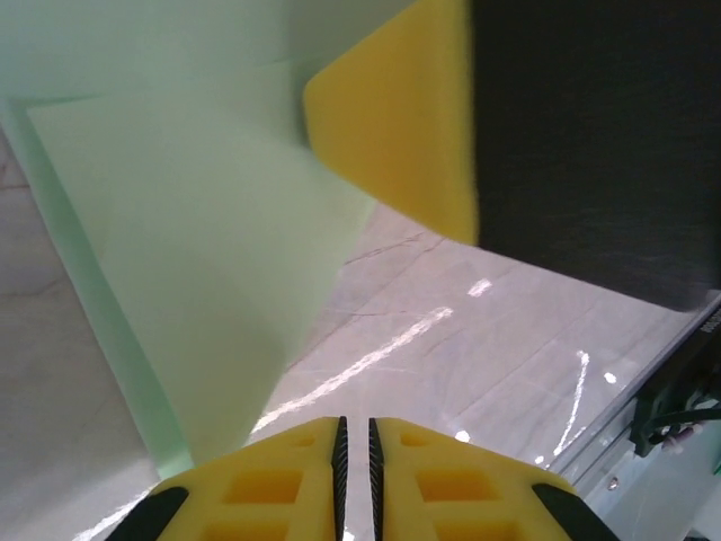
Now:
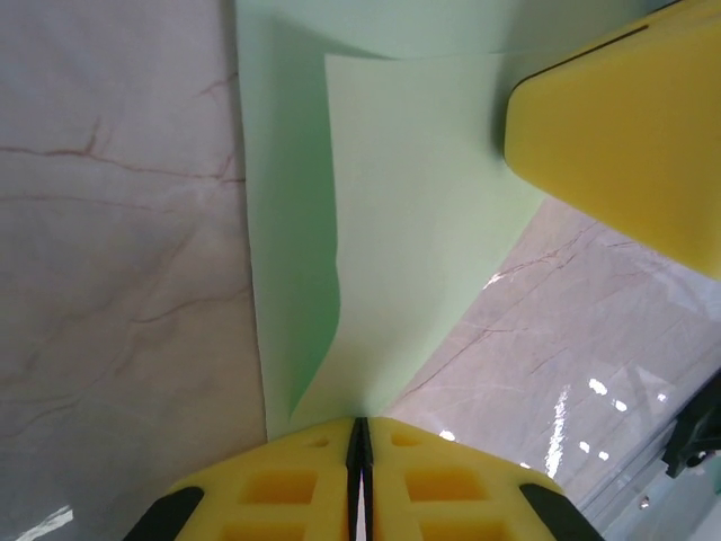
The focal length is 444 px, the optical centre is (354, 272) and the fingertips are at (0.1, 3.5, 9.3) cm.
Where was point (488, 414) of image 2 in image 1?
[381, 396]
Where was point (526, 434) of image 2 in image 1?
[437, 416]
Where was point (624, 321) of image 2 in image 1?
[531, 301]
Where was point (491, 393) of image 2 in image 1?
[379, 376]
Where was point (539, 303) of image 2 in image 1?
[412, 286]
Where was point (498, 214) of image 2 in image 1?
[331, 203]
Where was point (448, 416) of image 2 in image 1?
[331, 399]
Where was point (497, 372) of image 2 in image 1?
[380, 355]
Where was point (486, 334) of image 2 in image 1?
[354, 318]
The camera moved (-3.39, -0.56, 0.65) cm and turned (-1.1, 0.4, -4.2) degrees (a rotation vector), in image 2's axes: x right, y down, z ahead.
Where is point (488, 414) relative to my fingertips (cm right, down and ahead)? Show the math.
Same point in image 1: (381, 396)
Lens distortion: small
Without the rotation = (381, 396) rotated by (1.1, -0.4, 4.2) degrees = (369, 388)
Disparity in x = 369 - 488 = -119 px
Pixels from centre = 369 - 354 = 15 px
Depth = (focal length · move right - pixels from centre · move ahead) / disparity = (444 · (-3.39) - 15 · 0.65) / (-119) = (-1505.16 - 9.75) / (-119) = -1514.91 / (-119) = 12.7 cm
Right of the camera = (x - centre x) · depth / focal length = (488 - 354) · 12.7 / 444 = 3.8 cm
Down from the camera = (y - centre y) · depth / focal length = (414 - 272) · 12.7 / 444 = 4.1 cm
Offset = (right, down, depth) - fingertips = (3.8, 4.1, 12.7) - (0.1, 3.5, 9.3) = (3.7, 0.6, 3.4) cm
Would closing now pinch that exact spot? no
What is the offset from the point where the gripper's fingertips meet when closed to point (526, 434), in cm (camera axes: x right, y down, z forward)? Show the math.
Same point in image 1: (437, 416)
Lens distortion: small
Without the rotation = (437, 416) rotated by (1.1, -0.4, 4.2) degrees = (423, 412)
Disparity in x = 423 - 526 = -103 px
Pixels from centre = 423 - 354 = 69 px
Depth = (focal length · move right - pixels from centre · move ahead) / disparity = (444 · (-3.39) - 69 · 0.65) / (-103) = (-1505.16 - 44.85) / (-103) = -1550.01 / (-103) = 15.0 cm
Right of the camera = (x - centre x) · depth / focal length = (526 - 354) · 15.0 / 444 = 5.8 cm
Down from the camera = (y - centre y) · depth / focal length = (434 - 272) · 15.0 / 444 = 5.5 cm
Offset = (right, down, depth) - fingertips = (5.8, 5.5, 15.0) - (0.1, 3.5, 9.3) = (5.7, 2.0, 5.7) cm
Would closing now pinch that exact spot? no
